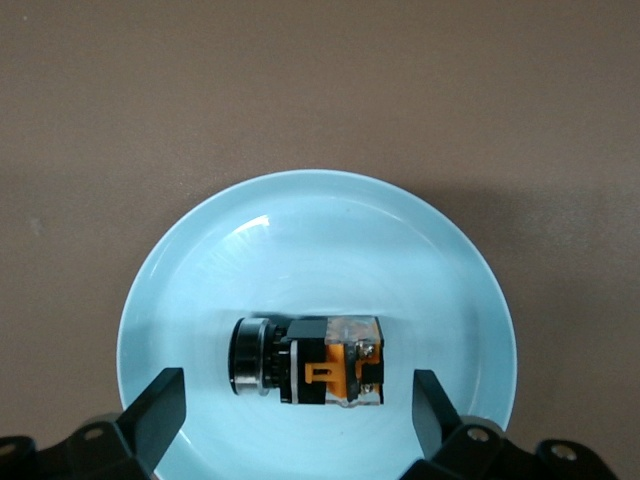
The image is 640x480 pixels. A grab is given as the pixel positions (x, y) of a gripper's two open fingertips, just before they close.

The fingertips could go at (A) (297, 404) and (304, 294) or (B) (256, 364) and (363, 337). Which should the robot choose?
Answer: A

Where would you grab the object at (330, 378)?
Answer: [[222, 317], [397, 384]]

